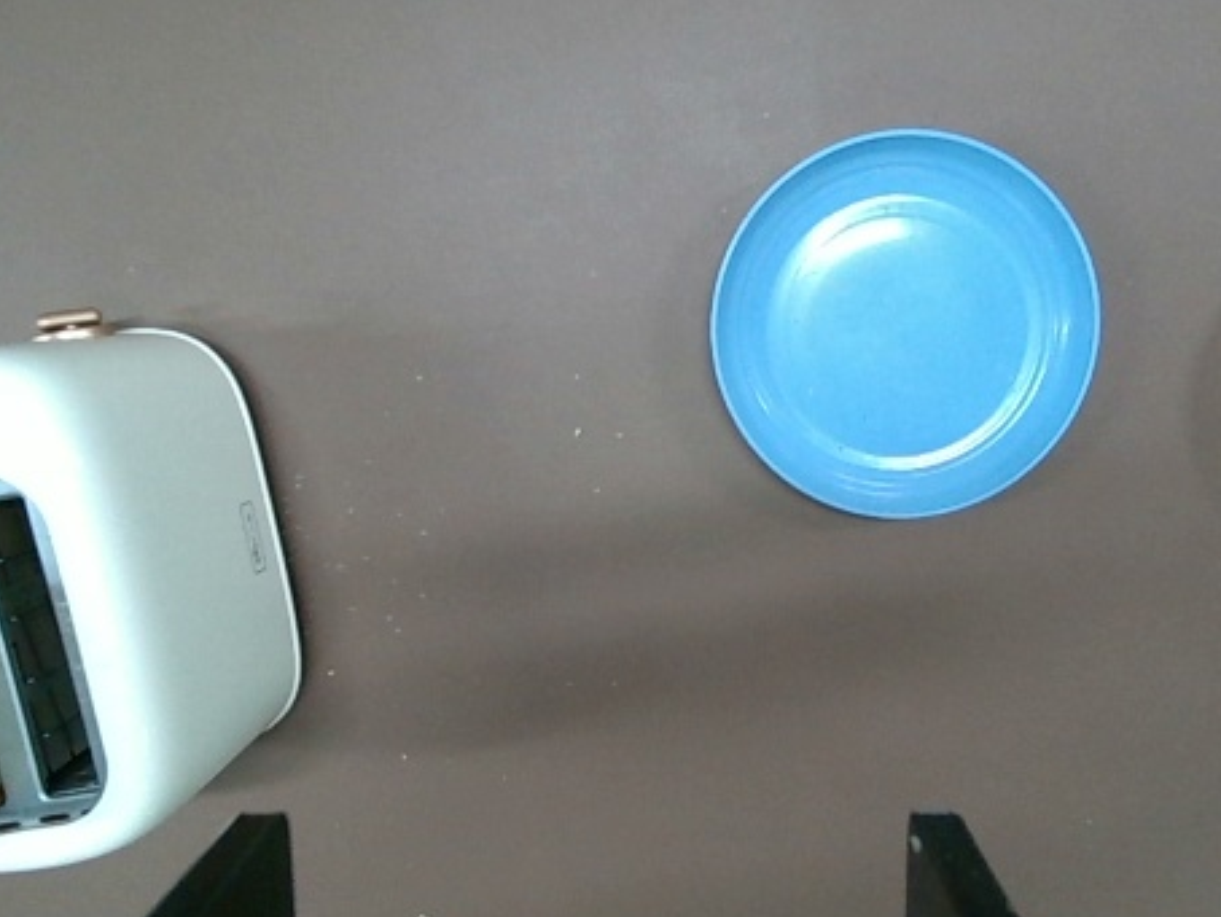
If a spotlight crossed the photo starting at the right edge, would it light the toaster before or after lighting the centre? after
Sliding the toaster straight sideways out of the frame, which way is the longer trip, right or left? right
